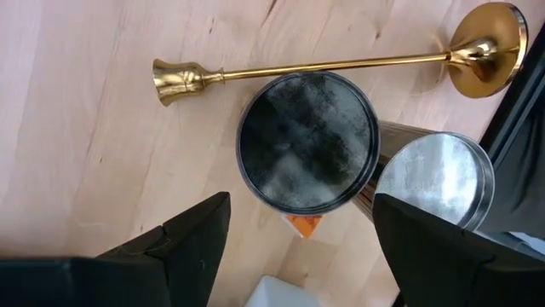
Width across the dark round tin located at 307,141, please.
About 7.8 cm.
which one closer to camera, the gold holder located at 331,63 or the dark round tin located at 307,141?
The dark round tin.
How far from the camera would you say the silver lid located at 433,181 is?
About 16.9 cm.
